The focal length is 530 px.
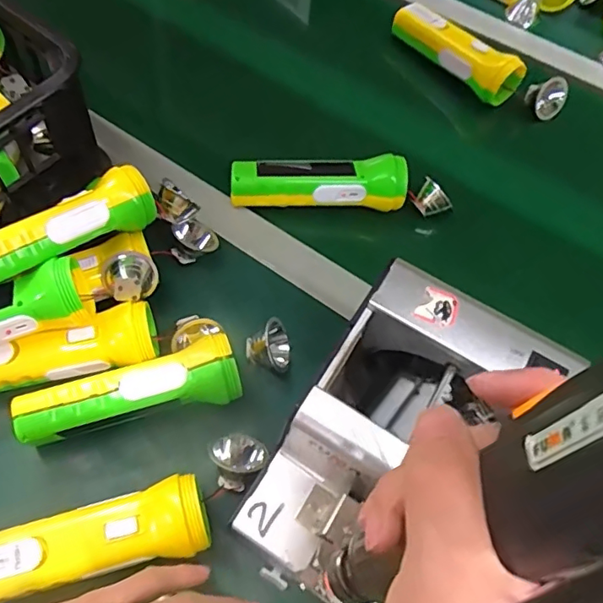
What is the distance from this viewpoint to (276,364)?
431 mm

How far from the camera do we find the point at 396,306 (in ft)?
1.037

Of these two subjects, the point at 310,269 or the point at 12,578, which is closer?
the point at 12,578

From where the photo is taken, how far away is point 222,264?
0.481 m

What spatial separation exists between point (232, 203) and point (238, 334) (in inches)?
5.45

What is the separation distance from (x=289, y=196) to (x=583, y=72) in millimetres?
442

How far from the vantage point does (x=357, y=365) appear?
14.42 inches

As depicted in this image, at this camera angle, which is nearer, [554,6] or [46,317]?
[46,317]

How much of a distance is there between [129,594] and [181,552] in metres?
0.042

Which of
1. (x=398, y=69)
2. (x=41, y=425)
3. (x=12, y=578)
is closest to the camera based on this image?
(x=12, y=578)

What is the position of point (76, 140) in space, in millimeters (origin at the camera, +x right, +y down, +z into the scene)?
(-207, -147, 468)

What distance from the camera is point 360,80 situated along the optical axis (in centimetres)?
67.0

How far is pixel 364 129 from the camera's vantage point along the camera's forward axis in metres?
0.708

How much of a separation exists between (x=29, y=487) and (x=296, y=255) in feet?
0.956

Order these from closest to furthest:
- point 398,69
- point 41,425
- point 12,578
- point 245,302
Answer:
point 12,578 < point 41,425 < point 245,302 < point 398,69

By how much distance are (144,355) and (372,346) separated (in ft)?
0.564

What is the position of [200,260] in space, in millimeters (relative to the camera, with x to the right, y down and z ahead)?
(-93, -37, 478)

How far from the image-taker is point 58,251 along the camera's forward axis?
1.239ft

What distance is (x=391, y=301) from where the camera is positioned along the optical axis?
317mm

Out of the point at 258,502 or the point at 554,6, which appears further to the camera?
the point at 554,6

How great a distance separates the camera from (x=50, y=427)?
361 millimetres

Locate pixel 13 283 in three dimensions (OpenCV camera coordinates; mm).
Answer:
(-211, -13, 369)
